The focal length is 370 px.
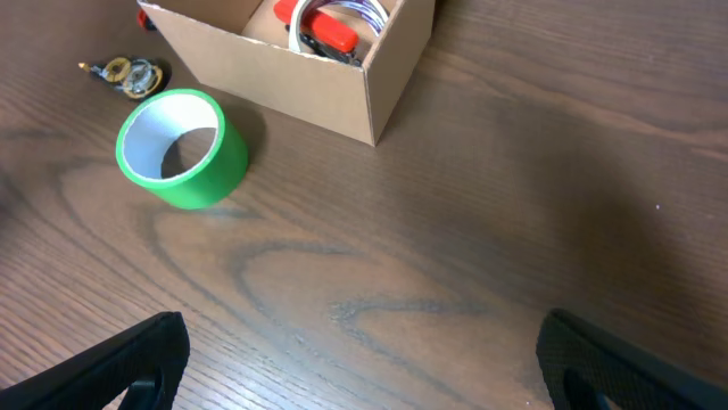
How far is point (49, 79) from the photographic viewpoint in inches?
15.12

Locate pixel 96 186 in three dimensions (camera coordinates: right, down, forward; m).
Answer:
(-0.242, -0.016, 0.334)

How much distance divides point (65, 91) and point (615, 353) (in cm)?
48.9

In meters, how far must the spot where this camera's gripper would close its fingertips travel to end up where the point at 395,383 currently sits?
0.187

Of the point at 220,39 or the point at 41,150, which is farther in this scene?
the point at 41,150

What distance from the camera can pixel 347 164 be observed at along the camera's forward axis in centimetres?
31.8

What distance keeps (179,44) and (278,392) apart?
28.6 cm

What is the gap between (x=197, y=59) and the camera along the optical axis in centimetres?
31.7

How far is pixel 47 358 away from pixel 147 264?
0.323ft

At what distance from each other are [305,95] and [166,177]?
151 millimetres

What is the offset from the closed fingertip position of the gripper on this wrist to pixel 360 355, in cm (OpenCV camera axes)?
(0.0, 7.5, 17.0)

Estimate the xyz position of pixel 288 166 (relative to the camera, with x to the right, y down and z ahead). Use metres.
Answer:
(-0.063, -0.032, 0.323)

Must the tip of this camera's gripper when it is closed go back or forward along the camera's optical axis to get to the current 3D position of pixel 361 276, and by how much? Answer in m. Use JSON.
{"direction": "forward", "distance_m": 0.190}

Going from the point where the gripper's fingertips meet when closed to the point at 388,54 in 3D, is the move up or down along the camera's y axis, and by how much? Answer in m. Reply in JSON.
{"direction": "up", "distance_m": 0.139}

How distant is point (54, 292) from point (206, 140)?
176 millimetres

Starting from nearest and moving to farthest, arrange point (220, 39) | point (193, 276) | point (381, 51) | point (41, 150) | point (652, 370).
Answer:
point (652, 370) < point (381, 51) < point (220, 39) < point (193, 276) < point (41, 150)

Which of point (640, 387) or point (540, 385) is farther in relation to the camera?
point (540, 385)

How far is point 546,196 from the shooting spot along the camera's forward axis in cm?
29.3

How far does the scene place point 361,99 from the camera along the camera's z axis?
25.9 cm

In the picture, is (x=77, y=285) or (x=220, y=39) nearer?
(x=220, y=39)

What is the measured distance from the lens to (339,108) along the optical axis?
0.285 metres

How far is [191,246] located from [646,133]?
0.390m

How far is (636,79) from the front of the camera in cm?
32.4

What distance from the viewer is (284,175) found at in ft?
1.049

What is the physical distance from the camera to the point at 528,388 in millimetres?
248

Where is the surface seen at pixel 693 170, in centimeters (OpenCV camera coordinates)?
(26.4, -2.6, 29.0)

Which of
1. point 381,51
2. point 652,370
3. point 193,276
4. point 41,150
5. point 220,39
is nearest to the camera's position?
point 652,370
